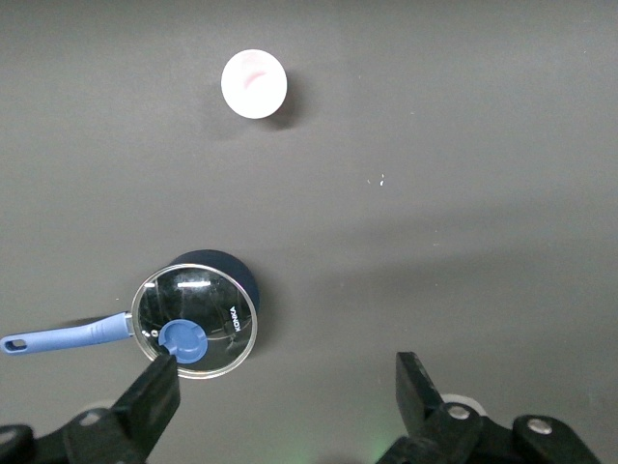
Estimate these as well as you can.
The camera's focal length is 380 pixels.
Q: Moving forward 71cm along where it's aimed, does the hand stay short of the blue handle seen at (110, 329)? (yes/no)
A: No
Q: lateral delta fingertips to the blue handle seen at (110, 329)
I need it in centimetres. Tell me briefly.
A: For the blue handle seen at (110, 329): 27.1cm left.
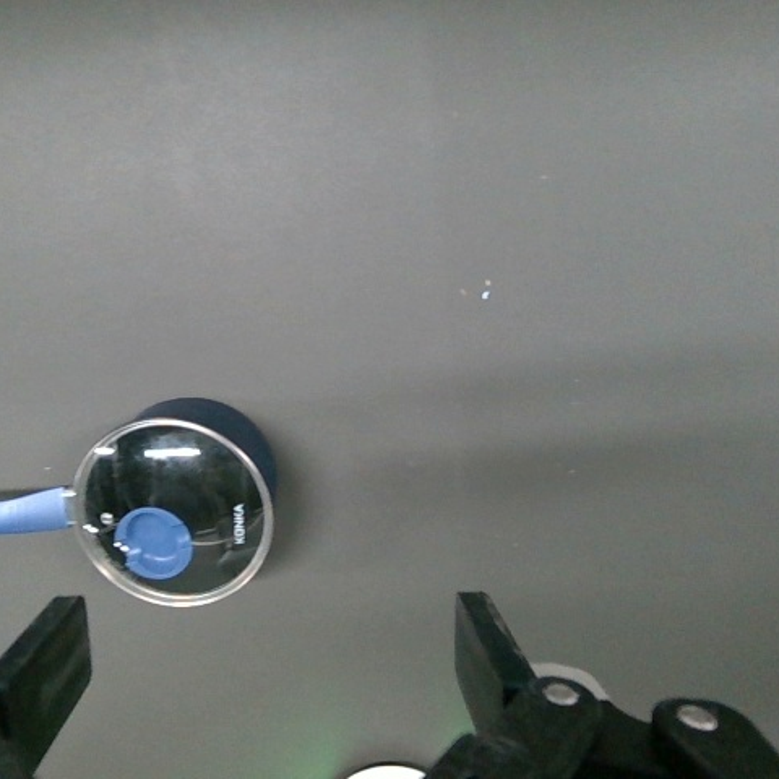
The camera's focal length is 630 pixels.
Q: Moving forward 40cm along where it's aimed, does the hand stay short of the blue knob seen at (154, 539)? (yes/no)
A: No
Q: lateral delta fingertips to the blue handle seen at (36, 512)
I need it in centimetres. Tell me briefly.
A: For the blue handle seen at (36, 512): 23.2cm left.
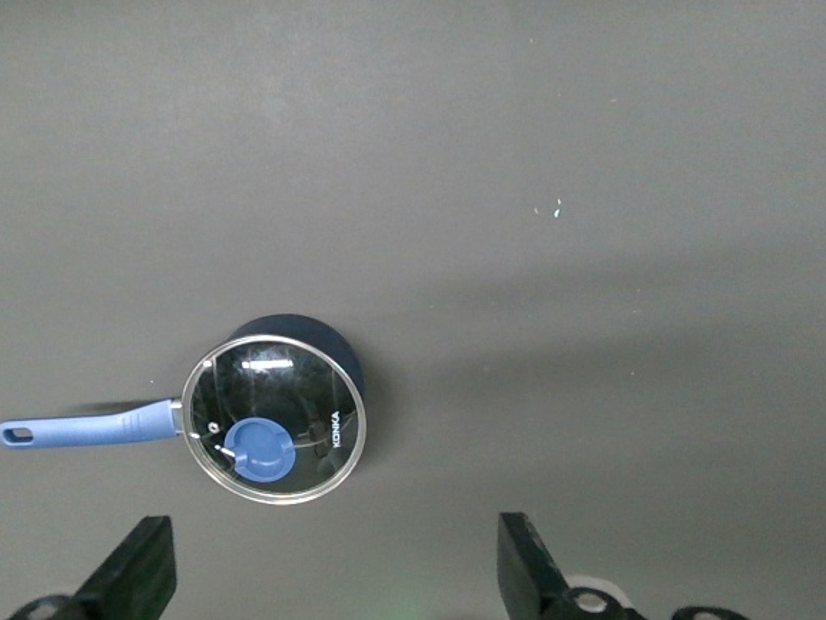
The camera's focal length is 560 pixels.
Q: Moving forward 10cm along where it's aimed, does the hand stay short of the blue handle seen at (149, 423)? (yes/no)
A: Yes
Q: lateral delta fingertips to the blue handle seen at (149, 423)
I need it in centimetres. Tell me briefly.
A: For the blue handle seen at (149, 423): 19.6cm left.
